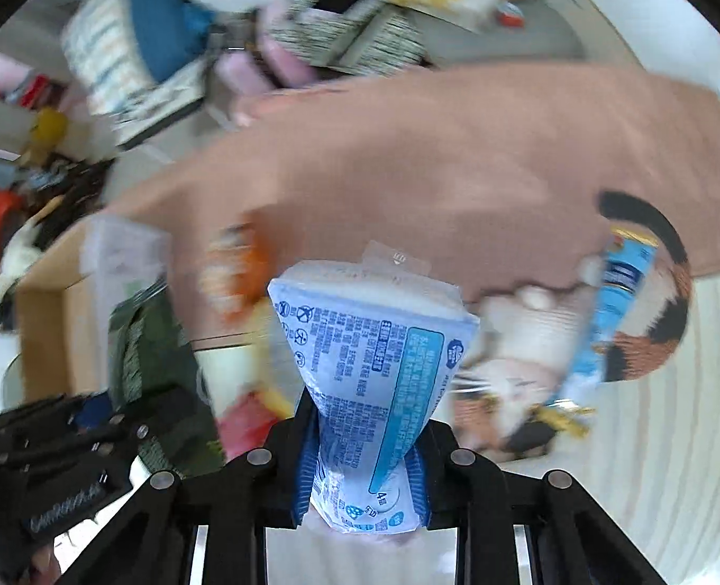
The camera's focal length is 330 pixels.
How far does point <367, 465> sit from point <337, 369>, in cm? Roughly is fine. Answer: Estimated: 3 centimetres.
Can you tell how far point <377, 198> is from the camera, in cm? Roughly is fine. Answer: 32 centimetres, roughly.
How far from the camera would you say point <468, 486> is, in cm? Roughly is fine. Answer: Depth: 6 centimetres.
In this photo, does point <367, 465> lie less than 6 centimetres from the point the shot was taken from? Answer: no
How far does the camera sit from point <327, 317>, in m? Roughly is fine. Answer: About 0.08 metres.
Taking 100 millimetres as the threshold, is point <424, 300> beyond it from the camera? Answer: no
